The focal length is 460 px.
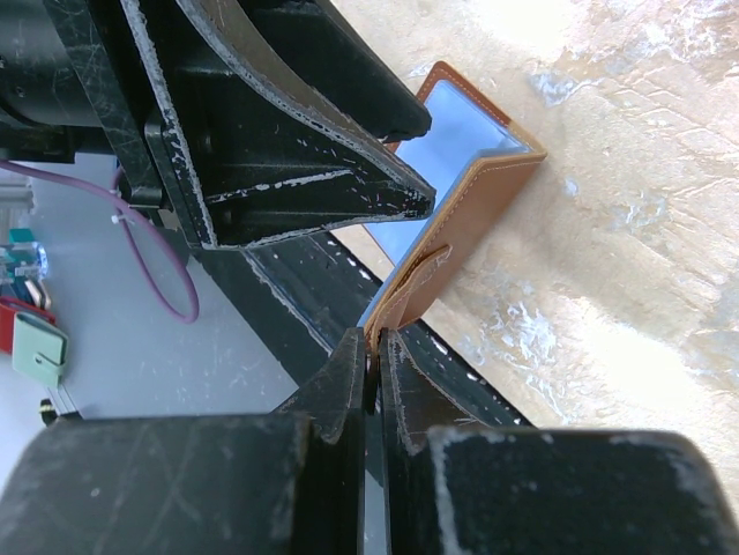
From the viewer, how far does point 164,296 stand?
44.4 centimetres

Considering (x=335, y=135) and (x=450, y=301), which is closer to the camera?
(x=335, y=135)

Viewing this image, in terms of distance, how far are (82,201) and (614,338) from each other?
57.4 cm

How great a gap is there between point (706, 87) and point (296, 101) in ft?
0.530

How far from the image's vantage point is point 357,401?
87mm

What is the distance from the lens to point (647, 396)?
0.204 metres

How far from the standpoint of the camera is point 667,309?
0.194 m

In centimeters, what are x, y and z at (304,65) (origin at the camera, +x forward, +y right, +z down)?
(17.1, -2.8, -8.3)

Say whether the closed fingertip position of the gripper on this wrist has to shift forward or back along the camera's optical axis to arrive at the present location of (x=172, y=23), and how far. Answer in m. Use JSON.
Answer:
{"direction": "back", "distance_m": 0.045}

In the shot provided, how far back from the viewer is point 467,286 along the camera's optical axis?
25.1 cm

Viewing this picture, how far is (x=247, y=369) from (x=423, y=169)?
22.9cm

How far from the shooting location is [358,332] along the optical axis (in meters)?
0.138

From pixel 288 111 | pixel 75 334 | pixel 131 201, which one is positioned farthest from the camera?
pixel 75 334

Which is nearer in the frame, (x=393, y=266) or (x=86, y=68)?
(x=86, y=68)

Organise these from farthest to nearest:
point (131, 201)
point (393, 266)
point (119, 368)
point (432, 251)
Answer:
1. point (119, 368)
2. point (393, 266)
3. point (432, 251)
4. point (131, 201)

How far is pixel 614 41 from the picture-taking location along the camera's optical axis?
0.191 metres

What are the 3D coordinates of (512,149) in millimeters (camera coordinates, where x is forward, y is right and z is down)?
(211, 62, -63)

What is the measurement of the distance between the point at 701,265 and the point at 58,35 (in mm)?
229

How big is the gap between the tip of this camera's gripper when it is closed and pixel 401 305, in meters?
0.018

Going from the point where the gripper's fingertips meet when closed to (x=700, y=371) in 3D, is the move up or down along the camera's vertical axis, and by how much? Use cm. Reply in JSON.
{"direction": "down", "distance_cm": 1.9}

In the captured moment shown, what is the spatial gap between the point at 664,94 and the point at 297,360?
0.270 metres

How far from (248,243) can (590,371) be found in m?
0.169

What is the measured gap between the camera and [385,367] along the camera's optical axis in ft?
0.349

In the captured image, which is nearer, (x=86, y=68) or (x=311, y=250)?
(x=86, y=68)

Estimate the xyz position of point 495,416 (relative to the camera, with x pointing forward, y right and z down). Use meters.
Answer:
(0.250, 0.065, 0.073)

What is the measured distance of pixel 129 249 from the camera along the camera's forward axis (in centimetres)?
47.4

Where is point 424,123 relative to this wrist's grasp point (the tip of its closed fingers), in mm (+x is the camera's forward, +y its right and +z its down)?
(43, 21, -86)
